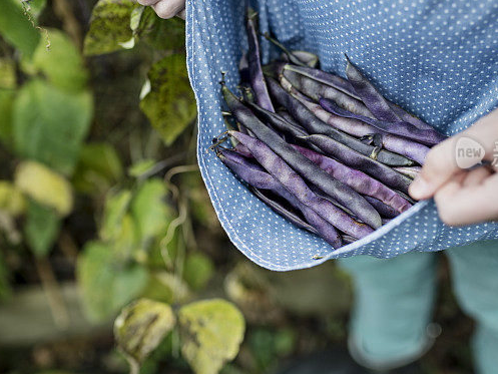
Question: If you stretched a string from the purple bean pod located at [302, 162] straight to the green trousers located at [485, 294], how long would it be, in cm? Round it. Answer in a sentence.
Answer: The purple bean pod located at [302, 162] and the green trousers located at [485, 294] are 29 centimeters apart.

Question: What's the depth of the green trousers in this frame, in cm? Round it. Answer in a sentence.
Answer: Looking through the camera, the green trousers are about 66 centimeters away.

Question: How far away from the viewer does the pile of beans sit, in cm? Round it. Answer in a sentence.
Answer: Judging by eye, the pile of beans is 47 centimeters from the camera.

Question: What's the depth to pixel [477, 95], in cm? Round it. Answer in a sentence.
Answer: The distance from the camera to pixel [477, 95] is 45 centimeters.

